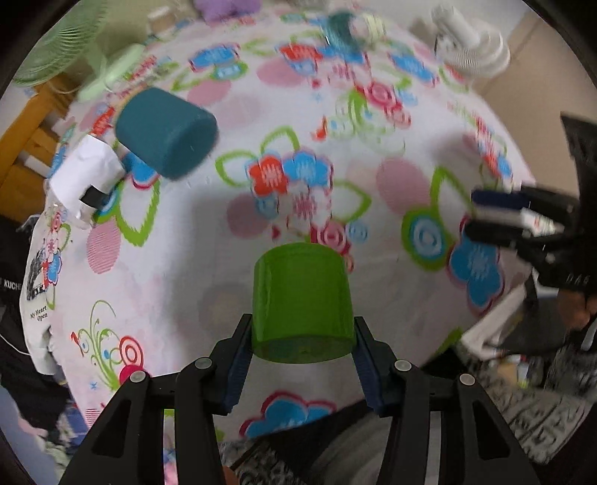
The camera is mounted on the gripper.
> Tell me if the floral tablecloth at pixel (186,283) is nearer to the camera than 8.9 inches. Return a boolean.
true
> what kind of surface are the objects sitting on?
They're on a table covered with a white cloth with a colorful flower print.
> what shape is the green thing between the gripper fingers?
roughly cylindrical, like a cup
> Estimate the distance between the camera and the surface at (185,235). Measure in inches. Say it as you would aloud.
seven inches
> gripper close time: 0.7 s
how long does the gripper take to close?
The gripper close time is 0.7 s.
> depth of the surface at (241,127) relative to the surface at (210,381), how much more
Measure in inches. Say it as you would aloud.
five inches
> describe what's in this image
A black two-fingered gripper is at a green cup-like object over a flowery tablecloth, with a dark teal cylinder, a white item and a fan farther back and another black gripper on the right.
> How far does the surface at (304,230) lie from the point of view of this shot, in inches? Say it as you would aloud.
seven inches
